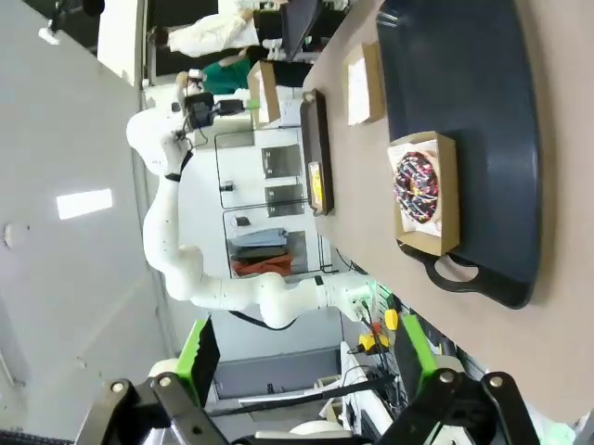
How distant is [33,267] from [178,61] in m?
3.236

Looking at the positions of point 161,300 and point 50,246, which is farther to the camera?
point 161,300

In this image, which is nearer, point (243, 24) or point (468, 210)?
point (468, 210)

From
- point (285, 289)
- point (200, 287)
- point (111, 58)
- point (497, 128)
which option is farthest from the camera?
point (111, 58)

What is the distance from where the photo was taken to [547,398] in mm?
232

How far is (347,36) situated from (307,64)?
91.79 inches

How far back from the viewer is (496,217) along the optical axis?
30.5 centimetres

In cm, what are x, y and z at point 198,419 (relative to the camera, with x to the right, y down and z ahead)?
(-2.8, 5.1, 7.8)

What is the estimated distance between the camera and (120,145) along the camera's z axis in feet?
10.439

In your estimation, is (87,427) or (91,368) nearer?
(87,427)

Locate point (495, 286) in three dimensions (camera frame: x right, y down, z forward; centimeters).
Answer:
(19.5, 5.7, 29.9)

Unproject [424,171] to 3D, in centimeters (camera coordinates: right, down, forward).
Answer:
(14.6, -6.9, 37.8)

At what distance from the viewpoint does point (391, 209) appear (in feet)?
1.894

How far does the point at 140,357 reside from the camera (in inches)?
121.15

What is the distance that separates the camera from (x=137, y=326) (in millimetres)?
3180

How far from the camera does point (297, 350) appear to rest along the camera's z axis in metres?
4.488

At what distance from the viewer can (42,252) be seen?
1752 millimetres

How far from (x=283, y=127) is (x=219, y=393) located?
380.5 cm

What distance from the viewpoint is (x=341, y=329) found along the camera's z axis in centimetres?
453.7

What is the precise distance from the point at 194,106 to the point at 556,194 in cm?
73.2

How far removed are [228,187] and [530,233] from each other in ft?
13.448

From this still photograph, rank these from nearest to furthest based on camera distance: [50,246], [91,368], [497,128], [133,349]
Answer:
[497,128]
[50,246]
[91,368]
[133,349]
